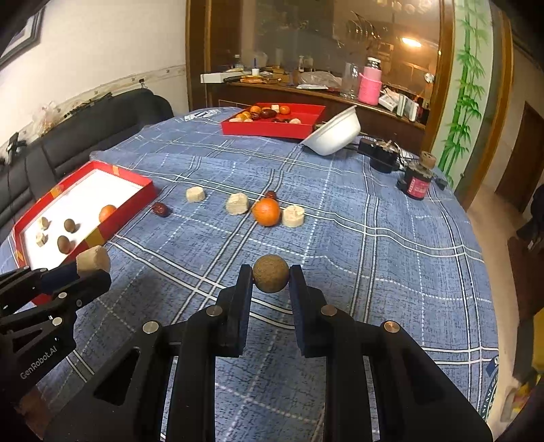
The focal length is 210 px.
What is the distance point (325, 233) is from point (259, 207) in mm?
87

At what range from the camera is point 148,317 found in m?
0.16

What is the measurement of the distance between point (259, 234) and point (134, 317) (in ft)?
0.56

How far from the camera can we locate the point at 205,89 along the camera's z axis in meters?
1.27

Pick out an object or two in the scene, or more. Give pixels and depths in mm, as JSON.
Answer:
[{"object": "small brown ball", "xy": [271, 274], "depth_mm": 107}]

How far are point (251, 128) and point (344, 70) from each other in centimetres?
51.5

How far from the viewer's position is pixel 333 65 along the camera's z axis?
29.05 inches

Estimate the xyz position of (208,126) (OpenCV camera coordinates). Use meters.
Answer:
(-0.175, -0.271, 0.538)

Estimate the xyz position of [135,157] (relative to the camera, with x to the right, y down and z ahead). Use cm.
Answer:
(-31.1, -15.0, 39.6)

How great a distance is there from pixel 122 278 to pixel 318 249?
0.741 feet

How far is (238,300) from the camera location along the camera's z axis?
0.270 ft

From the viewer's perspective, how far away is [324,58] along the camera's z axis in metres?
0.74

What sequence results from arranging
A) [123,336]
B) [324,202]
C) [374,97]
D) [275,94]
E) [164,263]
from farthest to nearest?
[275,94] > [374,97] > [324,202] > [164,263] > [123,336]

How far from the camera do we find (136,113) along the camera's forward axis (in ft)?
3.27

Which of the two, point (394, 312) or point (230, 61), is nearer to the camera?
point (394, 312)

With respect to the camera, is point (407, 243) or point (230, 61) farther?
point (230, 61)

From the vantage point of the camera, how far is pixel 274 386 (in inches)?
4.92

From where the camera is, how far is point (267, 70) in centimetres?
91.2
